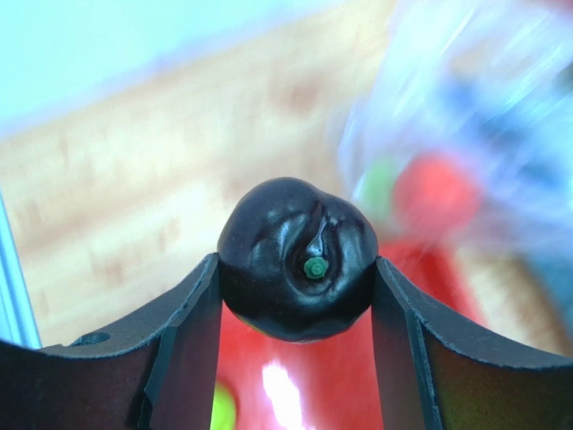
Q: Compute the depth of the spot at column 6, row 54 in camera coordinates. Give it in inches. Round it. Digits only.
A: 19
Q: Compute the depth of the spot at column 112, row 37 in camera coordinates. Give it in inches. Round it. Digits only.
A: 21
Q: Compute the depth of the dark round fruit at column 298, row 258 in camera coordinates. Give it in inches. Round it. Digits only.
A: 6
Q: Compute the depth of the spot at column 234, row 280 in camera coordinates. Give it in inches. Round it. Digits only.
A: 5
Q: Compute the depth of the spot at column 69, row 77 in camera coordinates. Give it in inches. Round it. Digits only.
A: 22
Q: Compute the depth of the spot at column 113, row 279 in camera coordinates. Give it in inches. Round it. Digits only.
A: 20
